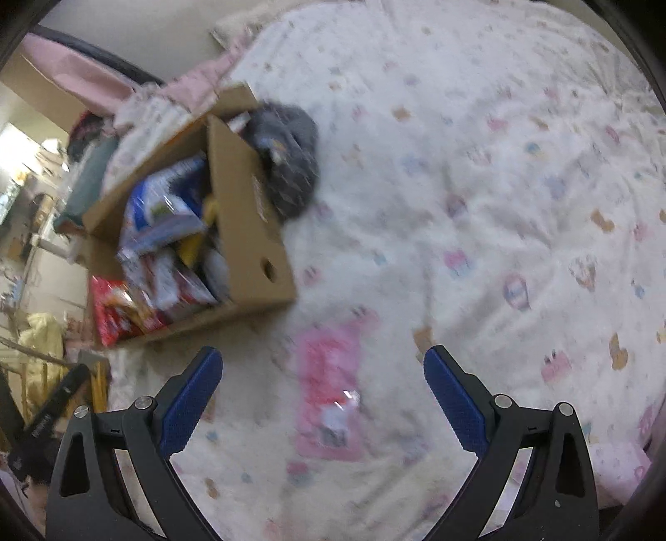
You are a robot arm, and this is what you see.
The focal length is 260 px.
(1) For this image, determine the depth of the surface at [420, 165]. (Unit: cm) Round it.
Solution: Roughly 21 centimeters
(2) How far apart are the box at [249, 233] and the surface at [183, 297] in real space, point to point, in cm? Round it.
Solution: Roughly 10 centimeters
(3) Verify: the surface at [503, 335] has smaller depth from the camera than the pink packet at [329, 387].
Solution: Yes
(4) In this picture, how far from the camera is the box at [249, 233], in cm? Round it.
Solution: Roughly 20 centimeters
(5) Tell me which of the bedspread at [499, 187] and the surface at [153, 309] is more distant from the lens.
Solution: The surface at [153, 309]
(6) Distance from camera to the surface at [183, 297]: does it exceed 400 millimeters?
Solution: No
